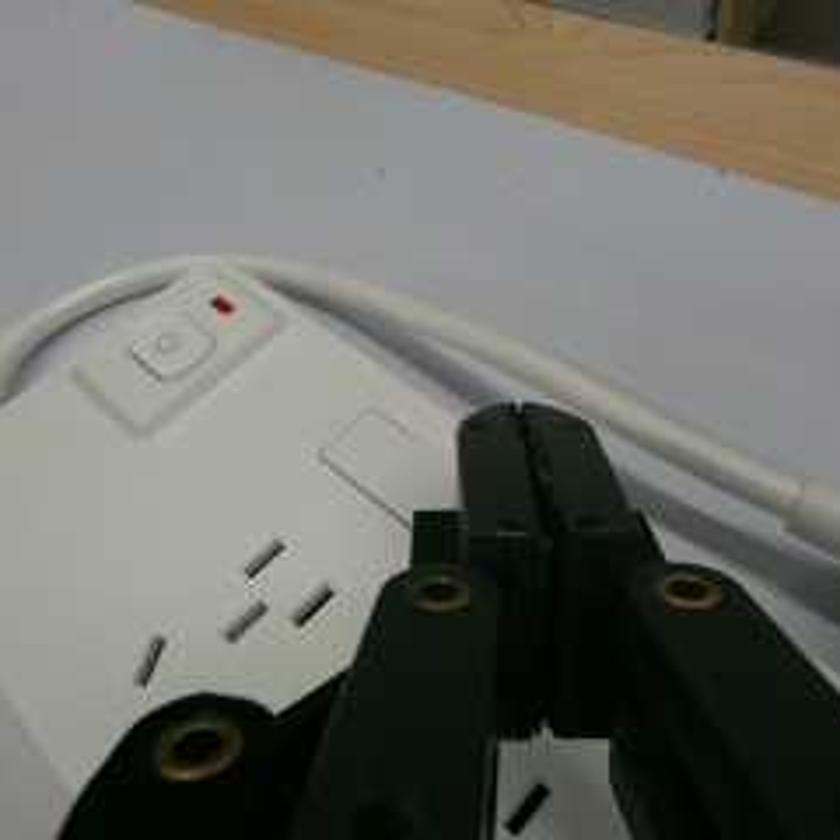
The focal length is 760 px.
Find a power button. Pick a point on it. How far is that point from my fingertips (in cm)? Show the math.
Where the fingertips would meet: pixel (513, 463), depth ≈ 11.2 cm
Power button: pixel (169, 341), depth ≈ 15.5 cm
Forward = object depth - fingertip depth = 15.5 - 11.2 = 4.3 cm
Right of the fingertips ≈ -6.7 cm
Down from the fingertips ≈ -2.2 cm
Straight-line distance = sqrt(forward^2 + right^2 + down^2) = sqrt(4.3^2 + (-6.7)^2 + (-2.2)^2) = 8.3 cm
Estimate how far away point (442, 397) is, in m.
0.174
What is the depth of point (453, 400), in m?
0.173
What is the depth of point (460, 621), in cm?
6.7
